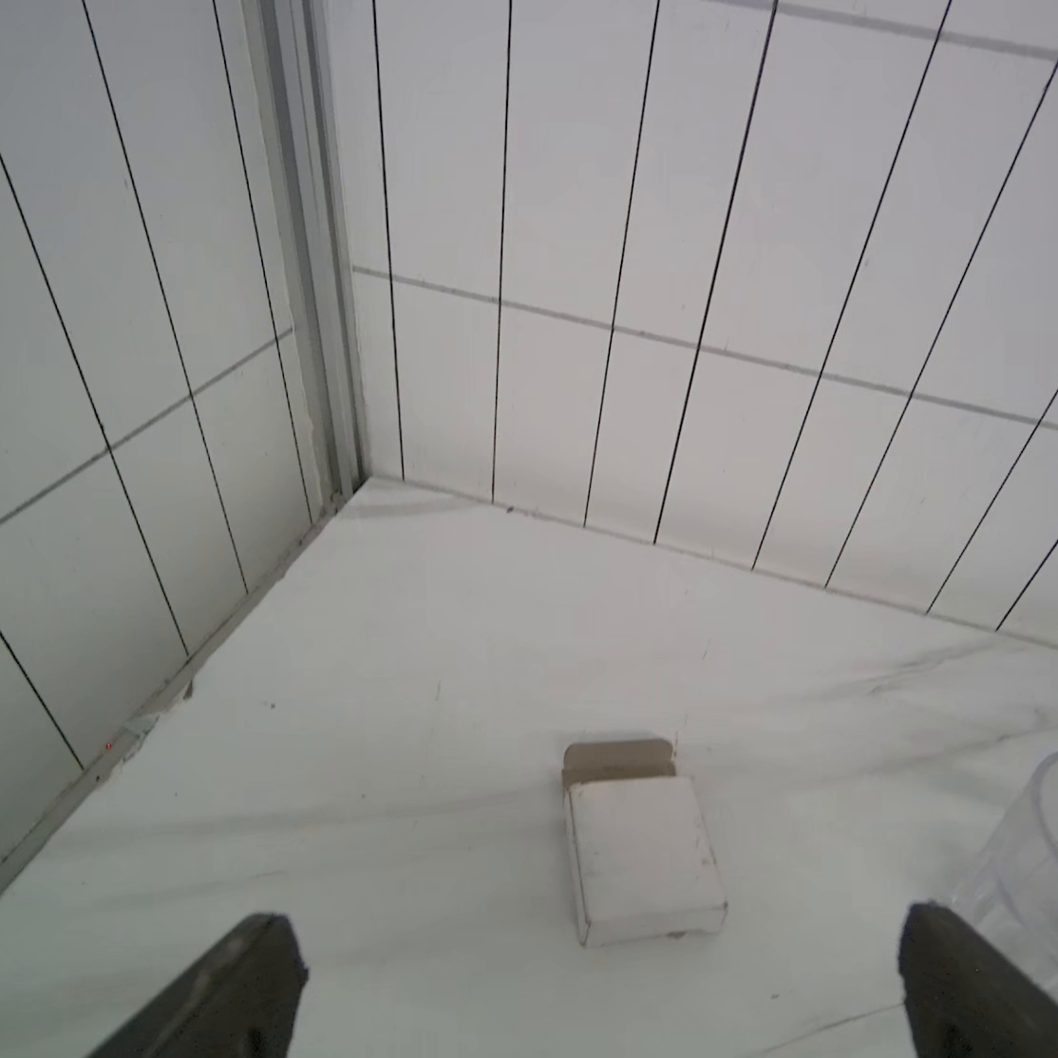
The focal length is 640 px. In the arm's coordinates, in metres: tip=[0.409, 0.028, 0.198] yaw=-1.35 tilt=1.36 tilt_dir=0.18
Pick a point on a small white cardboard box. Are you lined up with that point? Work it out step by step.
Small white cardboard box: at (646, 872)
Going straight down, the gripper lands: below the picture
Gap right in the picture ≈ 0.056 m
Gap up in the picture ≈ 0.093 m
Picture right, in the arm's axes = (cos(yaw), sin(yaw)) = (cos(-1.35), sin(-1.35)) = (0.219, -0.976)
Picture up, in the arm's axes = (-sin(yaw), cos(yaw)) = (0.976, 0.219)
Move = gap right * picture right + gap up * picture up = 0.056 * (0.219, -0.976) + 0.093 * (0.976, 0.219) = (0.103, -0.034) m
Goal = tip + move = (0.409, 0.028) + (0.103, -0.034) = (0.512, -0.006) m
Length of the move = sqrt(0.103^2 + (-0.034)^2) = 0.108 m
Lined up (within 0.02 m)? 0.108 >= 0.02, so no
